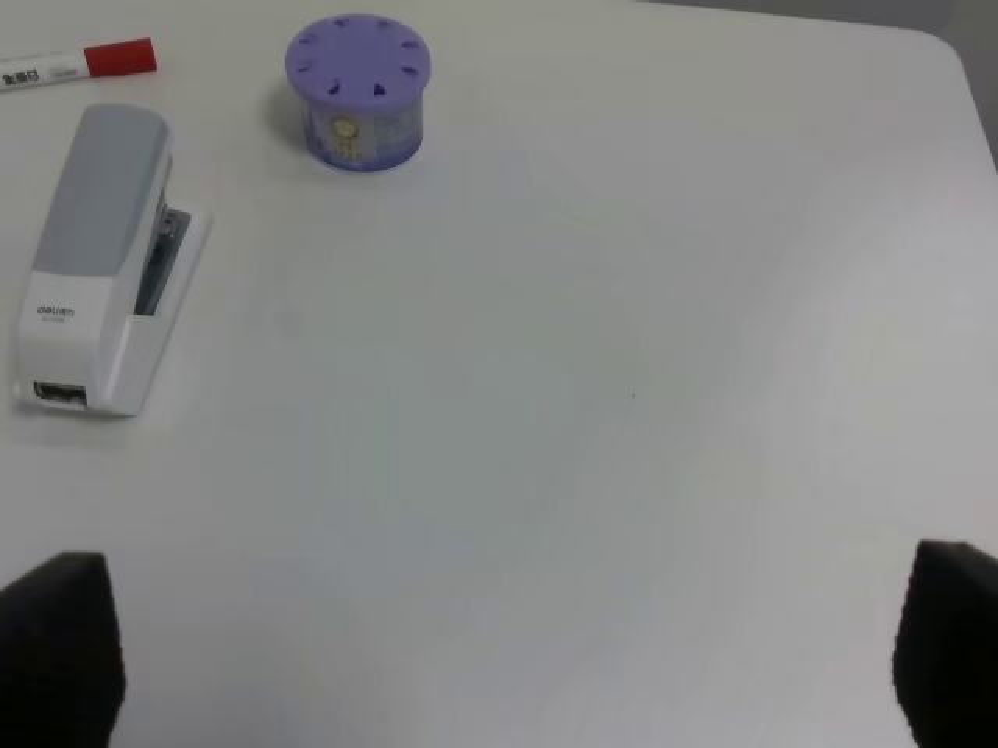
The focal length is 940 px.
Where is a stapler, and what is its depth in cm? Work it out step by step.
Location: (116, 261)
Endpoints: (66, 409), (163, 118)
Size in the image = √((163 - 66)² + (409 - 118)²) = 307 px
Physical size ≈ 13.6 cm
Distance = focal length × physical size / size in the image = 940 × 13.6 / 307 = 41.6 cm
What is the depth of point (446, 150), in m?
0.542
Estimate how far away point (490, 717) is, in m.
0.355
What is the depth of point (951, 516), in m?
0.420
